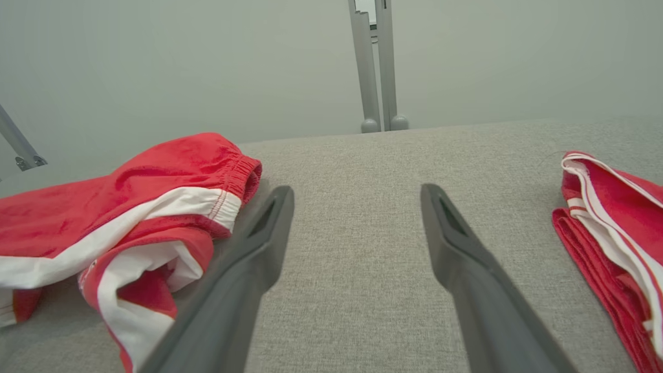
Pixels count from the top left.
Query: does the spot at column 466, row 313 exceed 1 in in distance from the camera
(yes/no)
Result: yes
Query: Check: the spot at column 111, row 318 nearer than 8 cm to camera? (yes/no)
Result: no
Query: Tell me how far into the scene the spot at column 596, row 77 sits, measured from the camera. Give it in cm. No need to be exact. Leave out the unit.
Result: 60
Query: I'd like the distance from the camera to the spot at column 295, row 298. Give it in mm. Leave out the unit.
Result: 229
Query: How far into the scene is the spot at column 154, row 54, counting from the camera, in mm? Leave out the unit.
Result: 712
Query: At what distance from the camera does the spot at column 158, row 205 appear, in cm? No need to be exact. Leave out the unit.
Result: 22
